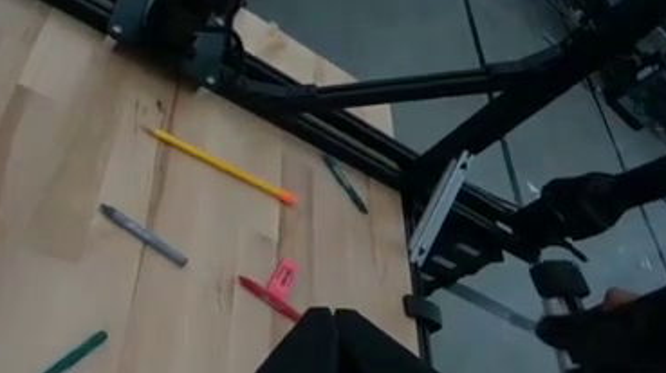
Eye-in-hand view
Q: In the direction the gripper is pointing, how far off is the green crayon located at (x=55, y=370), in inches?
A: 9.9
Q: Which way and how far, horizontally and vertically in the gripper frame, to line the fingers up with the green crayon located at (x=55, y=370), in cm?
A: left: 17.2 / down: 16.6
